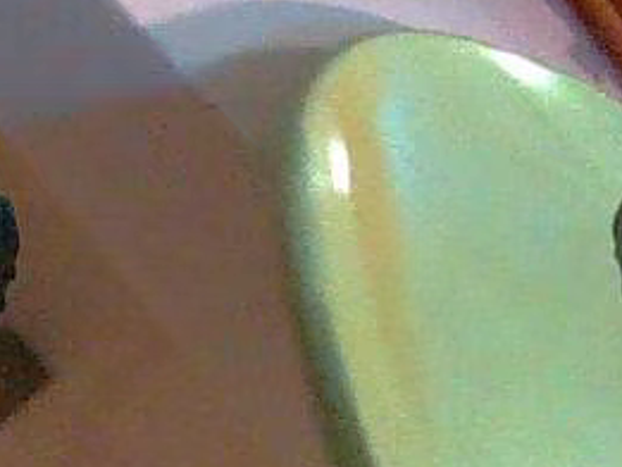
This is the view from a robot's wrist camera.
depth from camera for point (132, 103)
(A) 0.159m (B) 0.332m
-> A
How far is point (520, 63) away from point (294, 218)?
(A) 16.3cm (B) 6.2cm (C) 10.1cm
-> C
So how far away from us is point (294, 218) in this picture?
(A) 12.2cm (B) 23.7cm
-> A
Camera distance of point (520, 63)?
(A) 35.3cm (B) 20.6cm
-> B
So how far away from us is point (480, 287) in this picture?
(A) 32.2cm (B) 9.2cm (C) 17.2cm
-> C
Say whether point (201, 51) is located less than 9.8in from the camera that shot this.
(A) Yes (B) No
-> A
